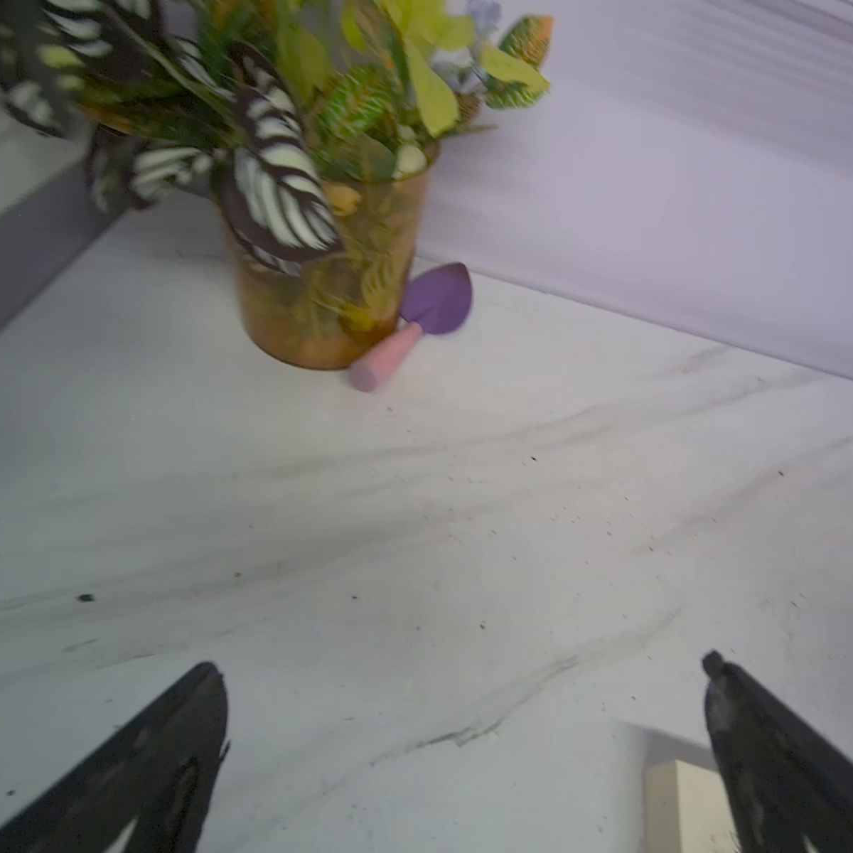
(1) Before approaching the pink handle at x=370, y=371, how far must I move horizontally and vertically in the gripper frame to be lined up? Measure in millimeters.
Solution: It's 83 millimeters to the left and 54 millimeters down.
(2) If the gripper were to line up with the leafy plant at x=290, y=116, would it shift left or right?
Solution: Hmm, left.
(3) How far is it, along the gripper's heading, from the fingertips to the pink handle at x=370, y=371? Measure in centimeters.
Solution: Around 30.3 centimeters to go.
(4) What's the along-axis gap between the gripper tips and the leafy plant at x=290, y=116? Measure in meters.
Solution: Around 0.159 meters to go.
